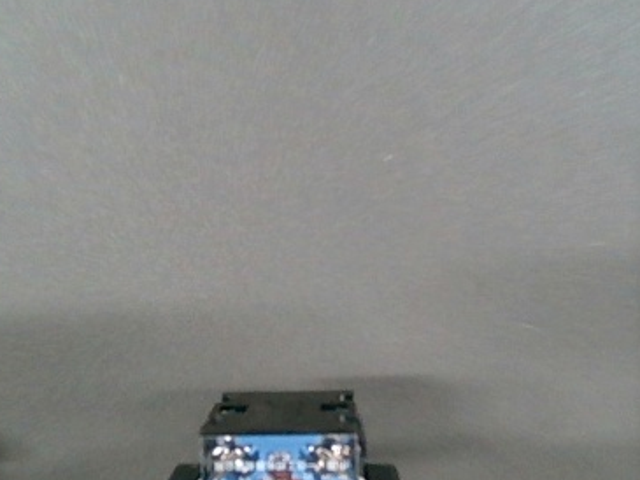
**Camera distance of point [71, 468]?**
Its depth is about 204 mm.

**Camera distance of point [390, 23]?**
Its depth is about 189 mm.

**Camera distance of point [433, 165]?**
Its depth is about 193 mm.

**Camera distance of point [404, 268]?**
Its depth is about 196 mm.

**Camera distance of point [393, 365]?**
Its depth is about 199 mm.

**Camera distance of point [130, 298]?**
Its depth is about 198 mm.

